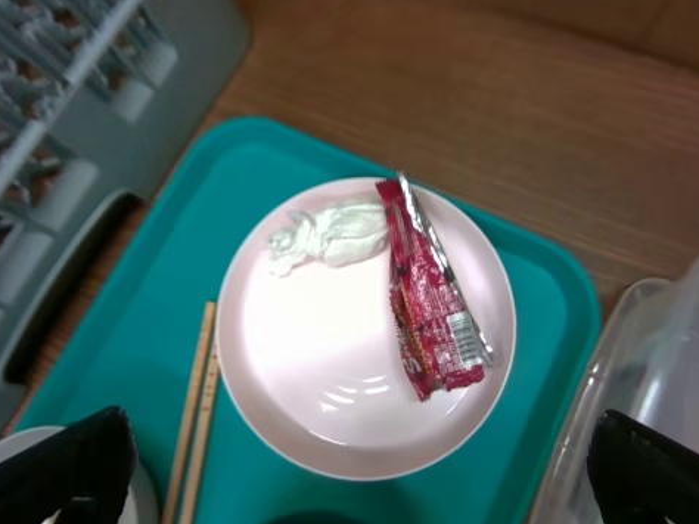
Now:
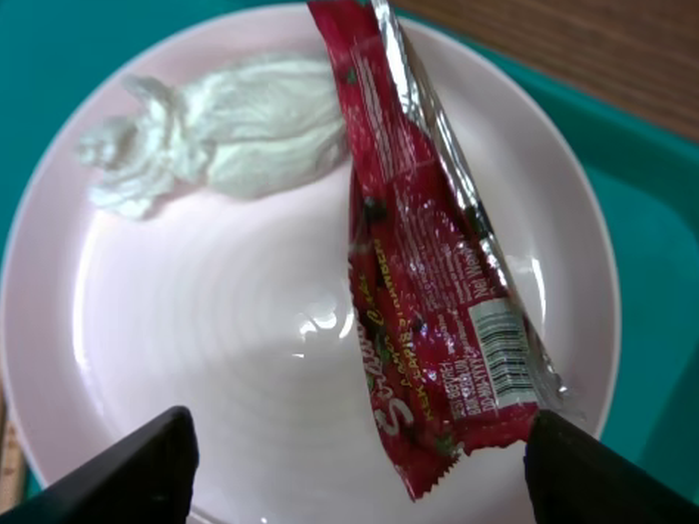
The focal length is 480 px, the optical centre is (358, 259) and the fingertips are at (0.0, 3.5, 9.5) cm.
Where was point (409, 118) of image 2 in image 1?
[416, 229]
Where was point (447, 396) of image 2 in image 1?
[437, 361]
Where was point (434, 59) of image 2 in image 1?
[428, 204]
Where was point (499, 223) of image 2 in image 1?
[461, 278]
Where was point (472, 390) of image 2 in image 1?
[450, 358]
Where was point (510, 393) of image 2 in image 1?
[469, 360]
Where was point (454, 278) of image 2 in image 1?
[439, 302]
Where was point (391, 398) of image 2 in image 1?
[410, 357]
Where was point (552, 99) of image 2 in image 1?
[483, 221]
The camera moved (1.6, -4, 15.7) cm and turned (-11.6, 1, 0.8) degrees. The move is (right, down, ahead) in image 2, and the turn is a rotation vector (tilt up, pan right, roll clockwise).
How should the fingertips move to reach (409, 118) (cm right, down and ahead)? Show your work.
Same point in image 1: (416, 229)
Lens distortion: small, but the shift is too small to rely on once the turn is undone
Estimated depth ≈ 12.8 cm
Right of the camera = (x - centre x) * depth / focal length = (409 - 358) * 12.8 / 480 = 1.4 cm
Down from the camera = (y - centre y) * depth / focal length = (118 - 259) * 12.8 / 480 = -3.8 cm
Offset = (right, down, depth) - fingertips = (1.4, -3.8, 12.8) - (0.0, 3.5, 9.5) = (1.4, -7.3, 3.3) cm
If I closed now, would that point be between the fingertips? no
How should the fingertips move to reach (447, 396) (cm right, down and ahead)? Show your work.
Same point in image 1: (437, 361)
Lens distortion: small
With the camera's turn undone = (437, 361) rotated by (11.6, -1, -0.8) degrees = (427, 261)
Parallax in y = 261 - 396 = -135 px
Pixels from centre = 261 - 259 = 2 px
Depth = (focal length * move down - pixels from centre * move ahead) / parallax = (480 * (-4) - 2 * 15.7) / (-135) = (-1920 - 31.4) / (-135) = -1951.4 / (-135) = 14.5 cm
Right of the camera = (x - centre x) * depth / focal length = (447 - 358) * 14.5 / 480 = 2.7 cm
Down from the camera = (y - centre y) * depth / focal length = (396 - 259) * 14.5 / 480 = 4.1 cm
Offset = (right, down, depth) - fingertips = (2.7, 4.1, 14.5) - (0.0, 3.5, 9.5) = (2.7, 0.6, 5.0) cm
If I closed now, would that point be between the fingertips? no
